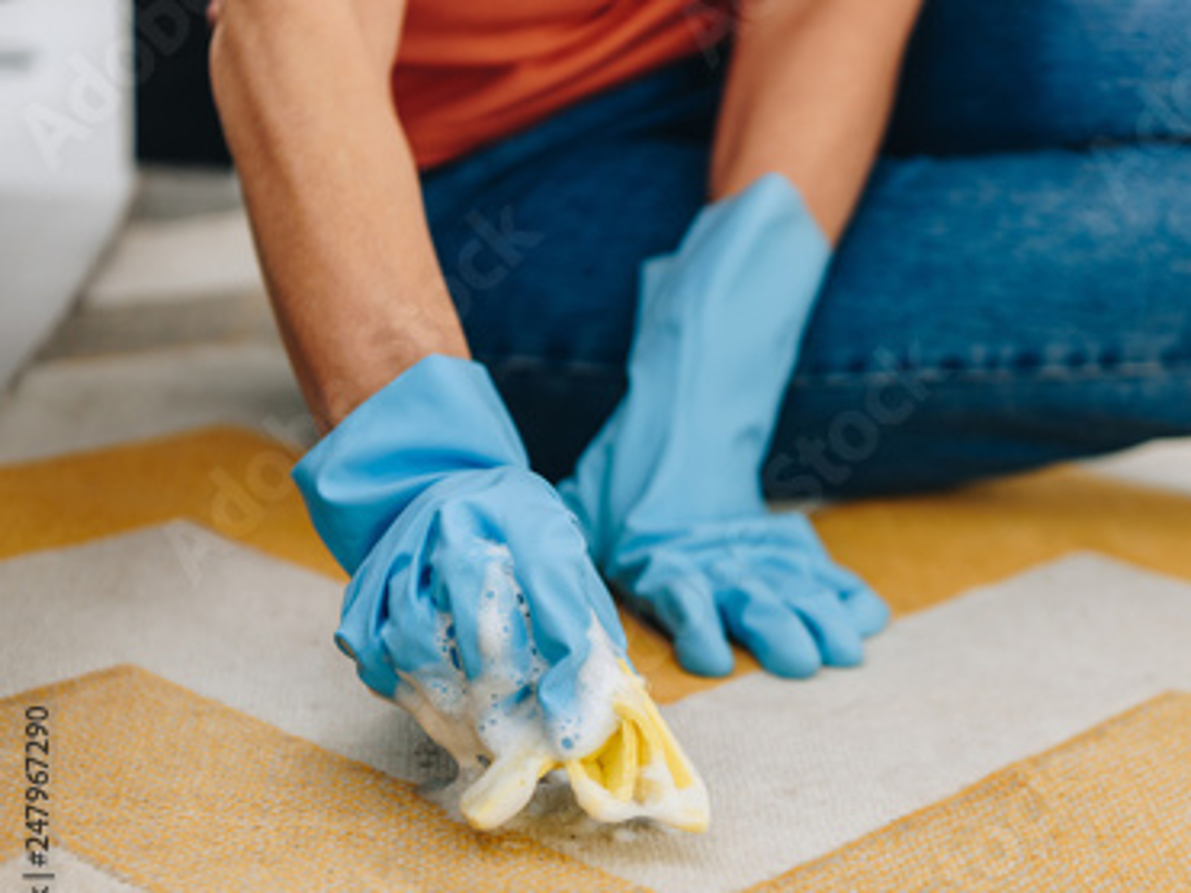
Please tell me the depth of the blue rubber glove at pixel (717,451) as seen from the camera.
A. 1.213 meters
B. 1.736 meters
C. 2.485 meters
A.
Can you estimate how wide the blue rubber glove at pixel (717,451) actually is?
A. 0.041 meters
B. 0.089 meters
B.
